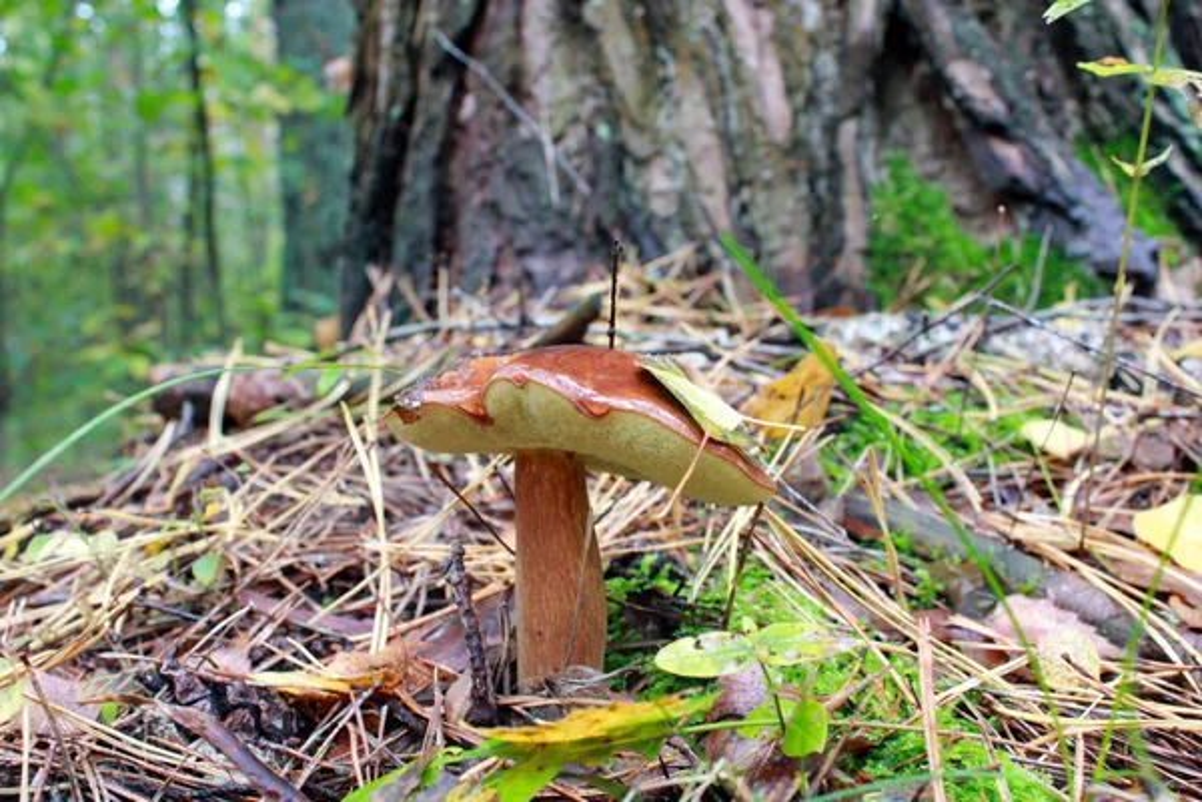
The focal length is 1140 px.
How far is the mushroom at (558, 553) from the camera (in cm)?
25.4
